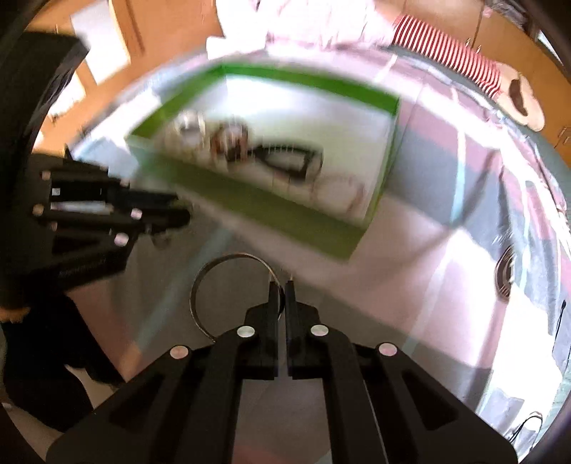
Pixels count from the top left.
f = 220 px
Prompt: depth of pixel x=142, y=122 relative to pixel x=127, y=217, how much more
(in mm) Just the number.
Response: 111

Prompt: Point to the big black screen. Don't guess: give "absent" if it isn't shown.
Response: absent

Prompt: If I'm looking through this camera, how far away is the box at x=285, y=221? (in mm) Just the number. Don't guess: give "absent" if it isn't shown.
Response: 186

